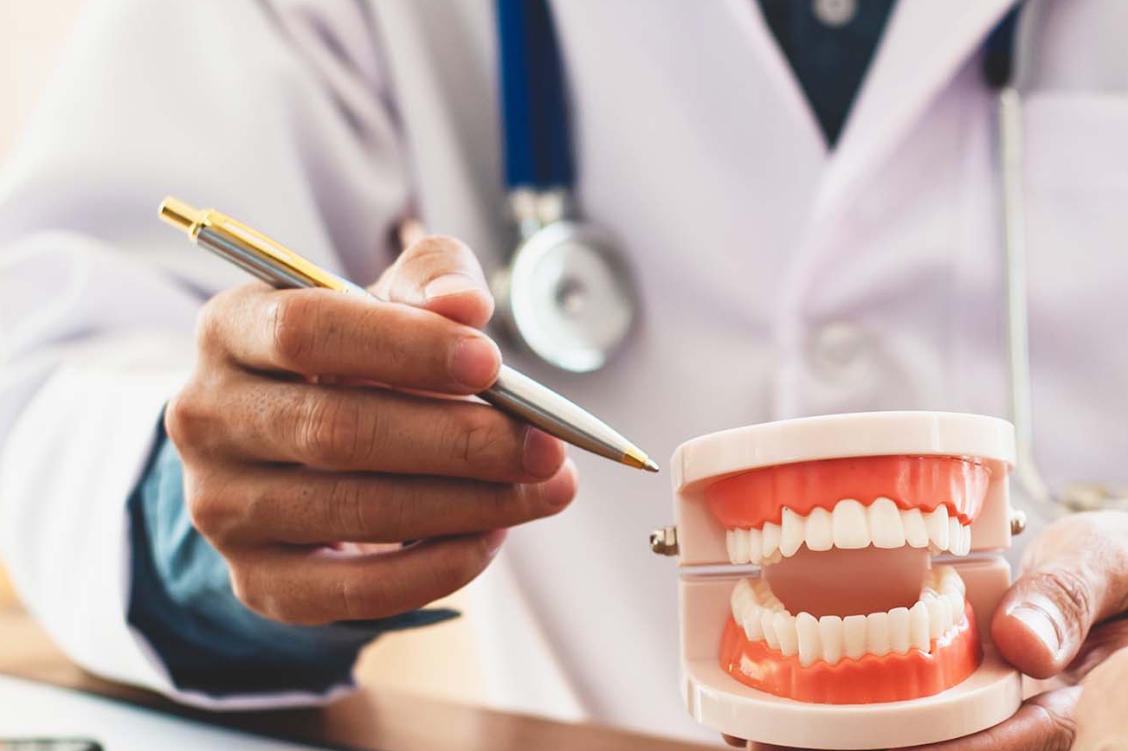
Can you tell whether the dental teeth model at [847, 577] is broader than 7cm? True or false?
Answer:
true
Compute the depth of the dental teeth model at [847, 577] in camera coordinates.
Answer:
57.3cm
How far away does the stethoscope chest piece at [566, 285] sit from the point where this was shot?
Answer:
85.2cm
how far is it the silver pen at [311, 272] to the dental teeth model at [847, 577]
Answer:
14.4cm
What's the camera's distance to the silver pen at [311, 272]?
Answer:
59.7cm
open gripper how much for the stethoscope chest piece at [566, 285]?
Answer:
4.4cm
